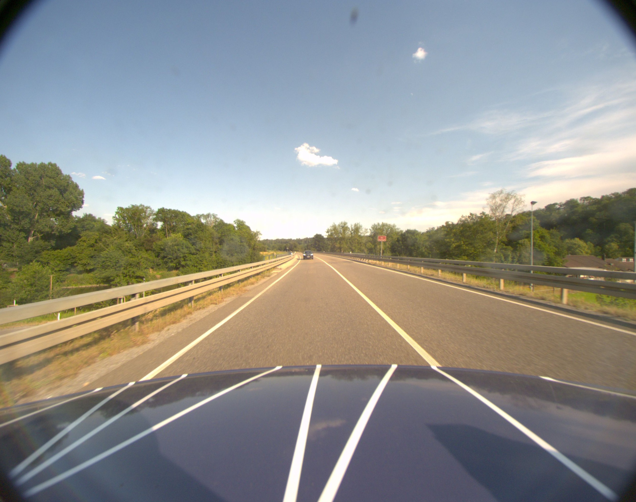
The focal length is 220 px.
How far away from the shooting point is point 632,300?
14.5 ft

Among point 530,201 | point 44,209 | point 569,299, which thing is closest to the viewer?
point 569,299

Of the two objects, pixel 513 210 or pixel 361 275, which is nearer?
pixel 361 275

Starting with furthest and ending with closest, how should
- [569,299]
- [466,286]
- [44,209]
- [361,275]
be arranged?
[44,209]
[569,299]
[361,275]
[466,286]

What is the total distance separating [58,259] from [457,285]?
9194cm

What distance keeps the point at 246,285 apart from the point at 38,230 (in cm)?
9853

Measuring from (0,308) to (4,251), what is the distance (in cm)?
4978

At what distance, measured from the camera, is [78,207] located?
72.5 meters

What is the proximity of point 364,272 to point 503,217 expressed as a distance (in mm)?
44553

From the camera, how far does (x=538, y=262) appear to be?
42101 millimetres

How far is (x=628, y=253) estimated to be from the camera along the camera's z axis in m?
79.1

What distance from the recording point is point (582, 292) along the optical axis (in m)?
5.25

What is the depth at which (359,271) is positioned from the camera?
15673 mm

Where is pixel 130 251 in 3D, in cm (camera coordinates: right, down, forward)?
(-6163, -65, 7278)

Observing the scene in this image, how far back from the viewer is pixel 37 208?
2627 inches

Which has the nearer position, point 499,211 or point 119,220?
point 499,211

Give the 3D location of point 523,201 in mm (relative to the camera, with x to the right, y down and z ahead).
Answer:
(38660, -9793, 42376)

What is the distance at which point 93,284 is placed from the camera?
6383 cm

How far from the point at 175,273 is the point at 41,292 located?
51.1 meters

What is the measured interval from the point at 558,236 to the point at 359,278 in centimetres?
5740

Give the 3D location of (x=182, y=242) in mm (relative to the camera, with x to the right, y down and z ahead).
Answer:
(-47720, -3812, 77869)

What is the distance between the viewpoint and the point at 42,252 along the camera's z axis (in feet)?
199

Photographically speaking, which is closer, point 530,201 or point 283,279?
point 283,279
